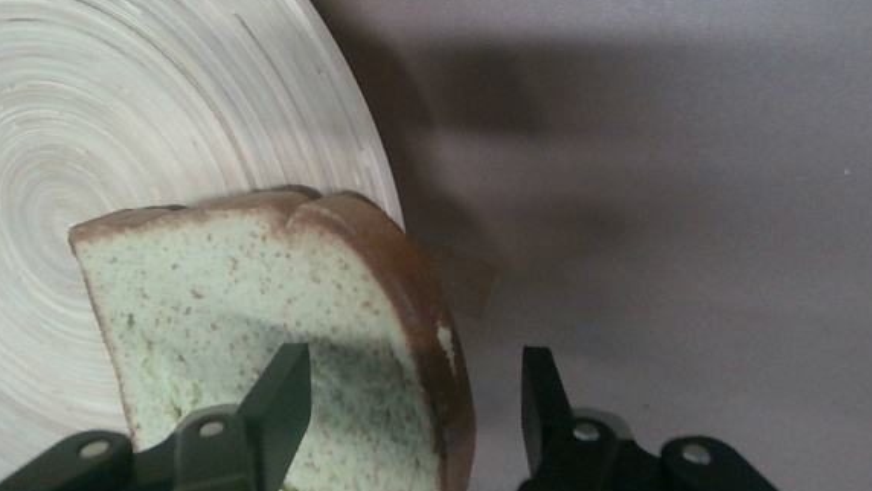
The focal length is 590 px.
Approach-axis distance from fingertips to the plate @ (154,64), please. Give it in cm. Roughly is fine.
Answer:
4 cm
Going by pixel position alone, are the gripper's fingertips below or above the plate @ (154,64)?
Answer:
Below
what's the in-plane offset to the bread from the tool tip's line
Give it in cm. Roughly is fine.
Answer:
7 cm to the left, then 2 cm up
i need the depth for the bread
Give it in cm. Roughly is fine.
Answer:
18 cm
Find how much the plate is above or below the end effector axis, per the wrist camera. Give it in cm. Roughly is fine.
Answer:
9 cm up
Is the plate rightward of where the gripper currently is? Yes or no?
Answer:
No
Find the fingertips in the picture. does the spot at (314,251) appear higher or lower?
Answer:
Higher
